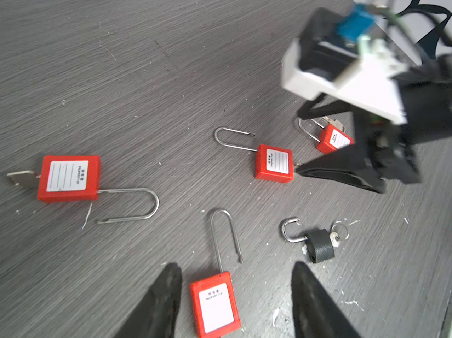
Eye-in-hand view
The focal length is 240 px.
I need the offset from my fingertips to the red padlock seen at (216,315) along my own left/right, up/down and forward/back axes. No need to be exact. 1 in to the left / 6 in down / 3 in forward
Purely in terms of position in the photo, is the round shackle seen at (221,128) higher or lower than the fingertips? higher
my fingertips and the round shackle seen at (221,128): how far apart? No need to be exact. 9 in
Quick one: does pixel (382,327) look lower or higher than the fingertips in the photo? lower
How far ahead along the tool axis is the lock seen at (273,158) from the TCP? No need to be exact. 8 in
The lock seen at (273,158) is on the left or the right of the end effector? right
